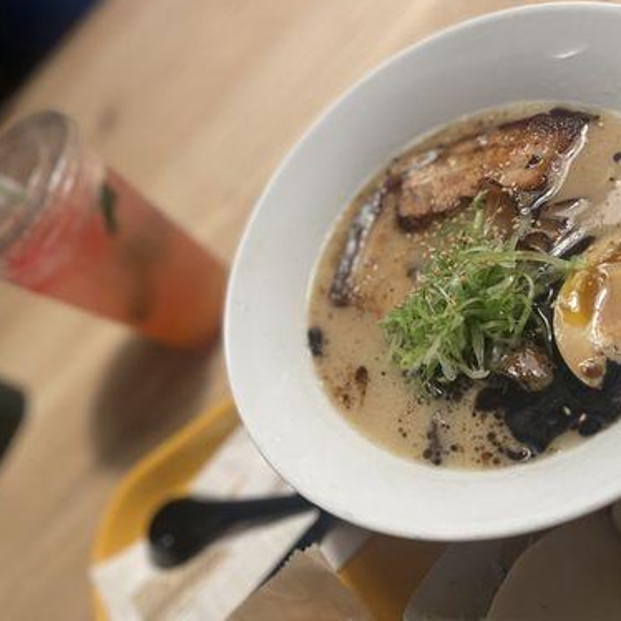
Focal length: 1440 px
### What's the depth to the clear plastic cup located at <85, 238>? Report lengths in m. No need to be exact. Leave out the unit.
0.57

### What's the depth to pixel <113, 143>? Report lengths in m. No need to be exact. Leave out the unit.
0.71

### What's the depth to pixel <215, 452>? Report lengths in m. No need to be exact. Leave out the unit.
0.55

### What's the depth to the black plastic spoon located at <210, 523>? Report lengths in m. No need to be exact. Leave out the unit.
0.52

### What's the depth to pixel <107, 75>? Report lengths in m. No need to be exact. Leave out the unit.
0.75

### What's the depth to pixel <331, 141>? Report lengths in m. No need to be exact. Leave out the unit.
0.49

